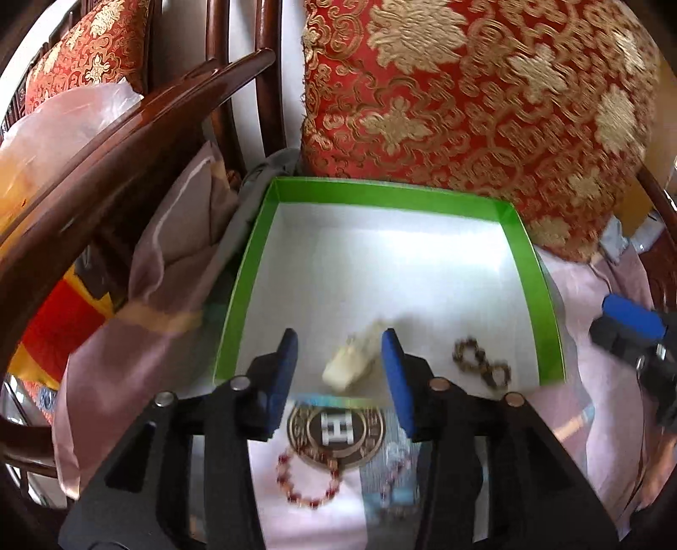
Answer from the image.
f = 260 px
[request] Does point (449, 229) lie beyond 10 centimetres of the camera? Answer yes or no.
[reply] Yes
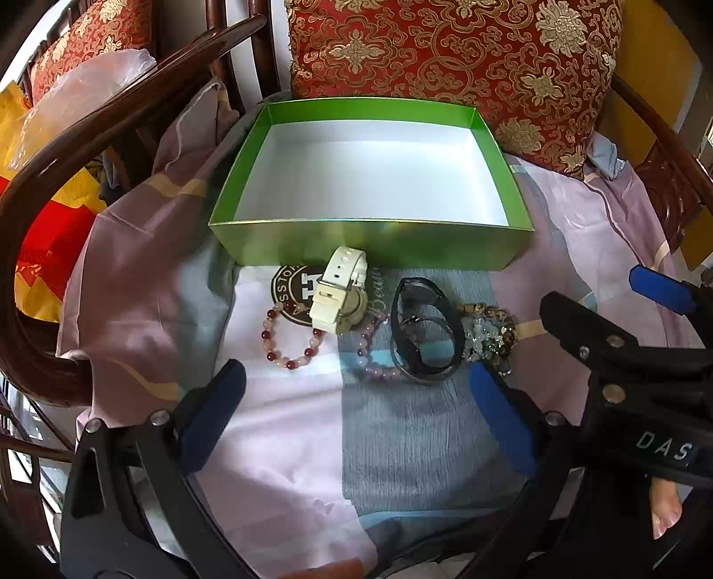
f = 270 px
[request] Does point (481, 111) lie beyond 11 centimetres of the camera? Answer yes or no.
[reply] Yes
